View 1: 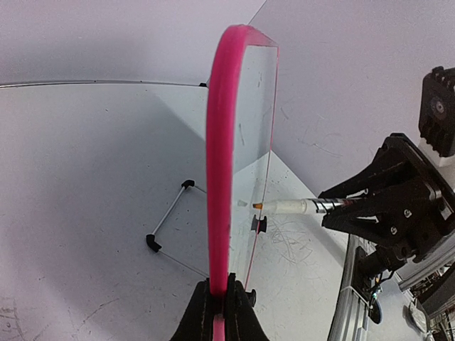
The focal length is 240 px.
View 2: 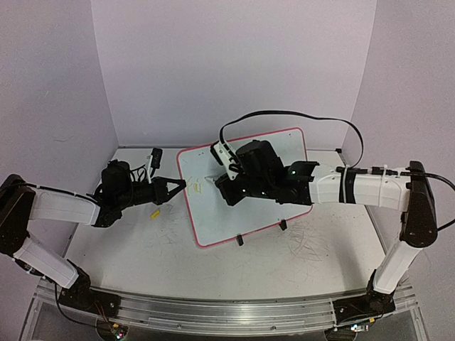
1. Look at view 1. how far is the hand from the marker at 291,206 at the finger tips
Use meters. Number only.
0.069
